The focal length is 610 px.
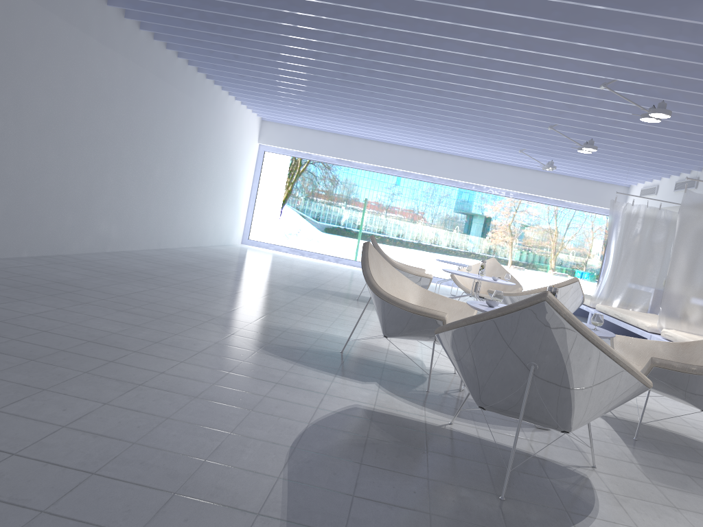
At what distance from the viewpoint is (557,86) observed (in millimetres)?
5807

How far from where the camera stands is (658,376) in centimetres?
323

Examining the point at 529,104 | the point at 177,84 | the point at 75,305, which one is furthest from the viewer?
the point at 177,84

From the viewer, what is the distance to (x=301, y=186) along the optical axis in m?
13.6

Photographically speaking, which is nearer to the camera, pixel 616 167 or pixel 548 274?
pixel 616 167

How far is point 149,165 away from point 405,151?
5.47 metres

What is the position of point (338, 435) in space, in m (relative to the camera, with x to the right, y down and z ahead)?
(-0.05, 0.70, 2.48)

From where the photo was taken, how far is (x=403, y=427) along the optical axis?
8.98ft

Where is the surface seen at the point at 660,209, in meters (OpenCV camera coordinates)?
(4.31, -0.75, 8.48)

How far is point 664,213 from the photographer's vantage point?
27.7ft

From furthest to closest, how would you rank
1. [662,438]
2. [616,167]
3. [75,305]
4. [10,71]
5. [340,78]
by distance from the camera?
[616,167] > [340,78] > [10,71] > [75,305] > [662,438]

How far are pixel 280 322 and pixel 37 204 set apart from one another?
2.57 metres

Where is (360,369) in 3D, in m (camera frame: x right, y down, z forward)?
(0.05, 0.64, 3.67)

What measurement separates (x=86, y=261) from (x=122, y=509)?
15.5ft

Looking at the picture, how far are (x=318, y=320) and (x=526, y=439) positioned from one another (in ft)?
8.03

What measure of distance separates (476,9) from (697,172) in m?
5.84

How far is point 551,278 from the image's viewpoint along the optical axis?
13.1 m

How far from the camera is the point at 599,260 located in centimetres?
1299

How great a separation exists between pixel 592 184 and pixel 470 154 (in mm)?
2344

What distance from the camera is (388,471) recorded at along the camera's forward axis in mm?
2210

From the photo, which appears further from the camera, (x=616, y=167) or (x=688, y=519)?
(x=616, y=167)

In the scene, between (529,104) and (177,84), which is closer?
(529,104)

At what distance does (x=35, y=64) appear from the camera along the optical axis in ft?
16.5
